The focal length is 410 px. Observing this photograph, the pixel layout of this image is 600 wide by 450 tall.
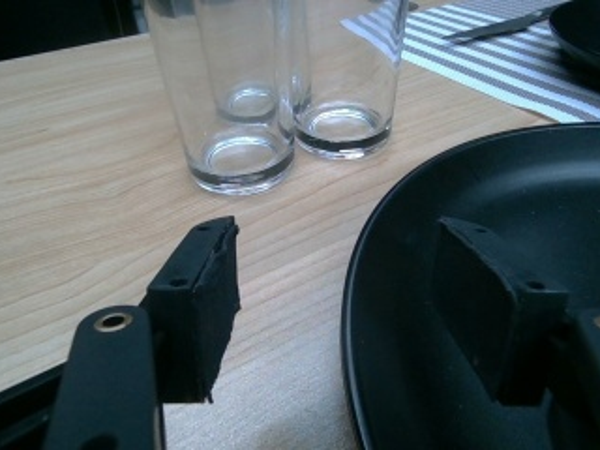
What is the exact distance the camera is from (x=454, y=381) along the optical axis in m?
0.118

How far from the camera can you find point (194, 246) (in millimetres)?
85

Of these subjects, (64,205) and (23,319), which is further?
(64,205)

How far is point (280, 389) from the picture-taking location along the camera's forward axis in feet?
0.423

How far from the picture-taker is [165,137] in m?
0.255

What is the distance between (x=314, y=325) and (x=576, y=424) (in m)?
0.093

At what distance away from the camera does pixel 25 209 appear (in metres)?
0.206

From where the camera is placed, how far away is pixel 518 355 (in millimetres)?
71

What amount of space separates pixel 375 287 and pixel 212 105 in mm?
108

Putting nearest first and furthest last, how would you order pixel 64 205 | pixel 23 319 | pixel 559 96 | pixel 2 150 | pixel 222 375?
1. pixel 222 375
2. pixel 23 319
3. pixel 64 205
4. pixel 2 150
5. pixel 559 96

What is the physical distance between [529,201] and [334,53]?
4.20 inches

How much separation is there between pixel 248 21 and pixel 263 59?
16mm

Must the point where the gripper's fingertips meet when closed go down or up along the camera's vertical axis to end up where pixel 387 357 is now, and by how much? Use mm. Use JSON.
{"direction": "down", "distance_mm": 26}

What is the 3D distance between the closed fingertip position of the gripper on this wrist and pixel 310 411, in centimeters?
5.0

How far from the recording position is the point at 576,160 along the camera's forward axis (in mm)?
171

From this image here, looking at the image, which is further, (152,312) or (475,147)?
(475,147)

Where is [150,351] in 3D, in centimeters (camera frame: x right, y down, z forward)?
(-2.2, 1.9, 6.0)

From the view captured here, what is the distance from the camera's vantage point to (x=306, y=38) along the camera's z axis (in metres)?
0.184

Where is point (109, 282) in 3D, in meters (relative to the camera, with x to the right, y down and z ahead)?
(-0.078, 0.024, 0.166)

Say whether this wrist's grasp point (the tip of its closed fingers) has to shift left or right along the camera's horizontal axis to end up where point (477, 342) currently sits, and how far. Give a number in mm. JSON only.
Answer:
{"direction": "right", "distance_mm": 26}

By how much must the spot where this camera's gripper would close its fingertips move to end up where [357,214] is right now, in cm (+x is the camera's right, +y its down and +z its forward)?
(1.8, -1.3, 7.8)

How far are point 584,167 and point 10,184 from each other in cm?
28.5

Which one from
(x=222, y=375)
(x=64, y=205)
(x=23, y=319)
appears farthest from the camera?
(x=64, y=205)

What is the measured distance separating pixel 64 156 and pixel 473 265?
0.245 metres

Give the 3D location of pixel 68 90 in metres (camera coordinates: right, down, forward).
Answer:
(-0.182, -0.105, 0.318)

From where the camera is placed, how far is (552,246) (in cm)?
15.7

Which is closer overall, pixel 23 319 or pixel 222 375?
pixel 222 375
